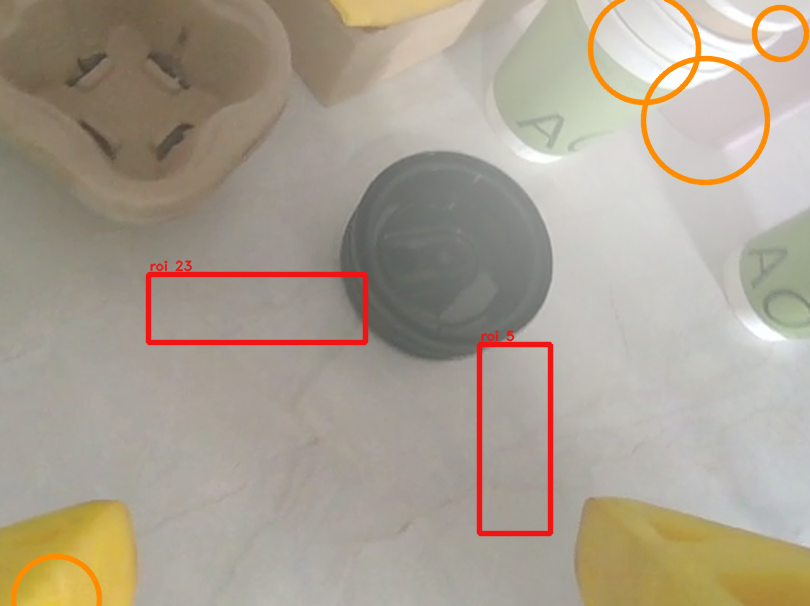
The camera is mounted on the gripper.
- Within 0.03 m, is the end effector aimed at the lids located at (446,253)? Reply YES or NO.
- NO.
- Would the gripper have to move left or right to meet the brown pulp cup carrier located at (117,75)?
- Left.
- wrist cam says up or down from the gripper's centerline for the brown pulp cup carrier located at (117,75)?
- Up.
